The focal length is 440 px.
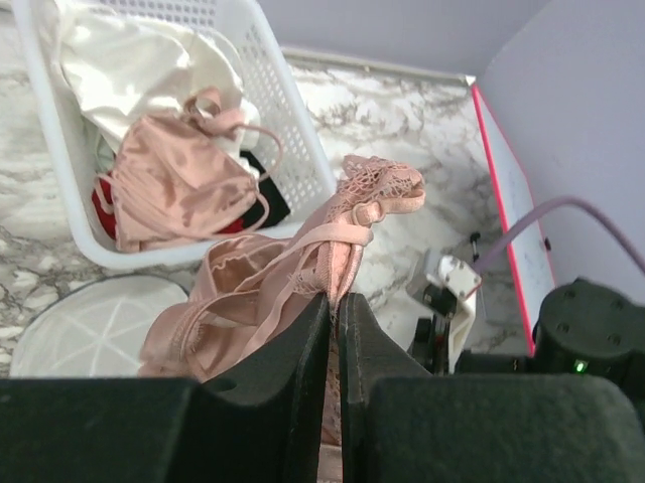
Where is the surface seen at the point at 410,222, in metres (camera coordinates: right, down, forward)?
(0.138, -0.029, 0.670)

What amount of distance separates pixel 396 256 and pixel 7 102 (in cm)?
49.8

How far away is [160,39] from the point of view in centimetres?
41.6

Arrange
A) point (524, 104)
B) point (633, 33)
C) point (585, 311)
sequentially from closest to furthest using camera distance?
point (585, 311) → point (633, 33) → point (524, 104)

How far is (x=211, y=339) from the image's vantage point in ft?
0.621

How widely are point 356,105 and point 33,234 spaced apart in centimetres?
49.2

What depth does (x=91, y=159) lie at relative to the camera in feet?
1.528

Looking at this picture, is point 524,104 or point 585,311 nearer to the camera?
point 585,311

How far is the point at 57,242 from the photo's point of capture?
1.508 feet

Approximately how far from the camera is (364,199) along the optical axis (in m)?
0.150

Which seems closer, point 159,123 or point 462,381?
point 462,381

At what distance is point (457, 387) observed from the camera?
0.033 meters

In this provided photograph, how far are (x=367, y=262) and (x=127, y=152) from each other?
0.326 metres

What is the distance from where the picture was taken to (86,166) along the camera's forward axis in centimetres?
44.6

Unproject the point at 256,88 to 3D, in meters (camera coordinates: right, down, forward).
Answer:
(-0.084, -0.198, 0.572)

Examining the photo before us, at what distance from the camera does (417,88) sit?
0.823m

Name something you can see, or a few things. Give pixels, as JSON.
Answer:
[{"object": "peach lace garment", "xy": [259, 282]}]

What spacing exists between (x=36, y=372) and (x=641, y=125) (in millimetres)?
861
